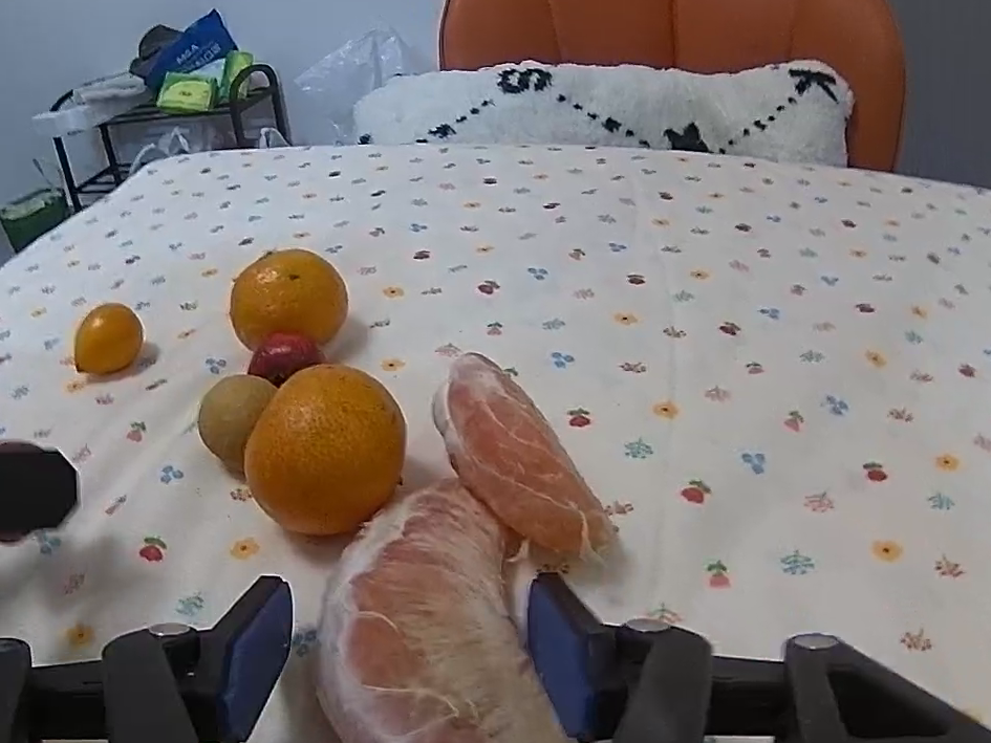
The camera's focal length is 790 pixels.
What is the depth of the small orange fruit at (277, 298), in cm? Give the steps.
True size ≈ 3.8 cm
Endpoints: (230, 302), (346, 294)
Size in pixels = √((346 − 230)² + (302 − 294)²) = 116 px
Distance from the camera = focal length × true size / size in pixels = 790 × 3.8 / 116 = 25.9 cm
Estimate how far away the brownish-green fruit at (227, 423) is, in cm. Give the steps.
True size ≈ 2.4 cm
Endpoints: (215, 454), (247, 376)
Size in pixels = √((247 − 215)² + (454 − 376)²) = 84 px
Distance from the camera = focal length × true size / size in pixels = 790 × 2.4 / 84 = 22.6 cm
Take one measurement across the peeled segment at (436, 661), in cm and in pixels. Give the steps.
True size ≈ 3.4 cm
Endpoints: (318, 695), (519, 638)
Size in pixels = √((519 − 318)² + (695 − 638)²) = 209 px
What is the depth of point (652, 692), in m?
0.080
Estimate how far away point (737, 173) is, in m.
0.368
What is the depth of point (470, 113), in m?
0.674
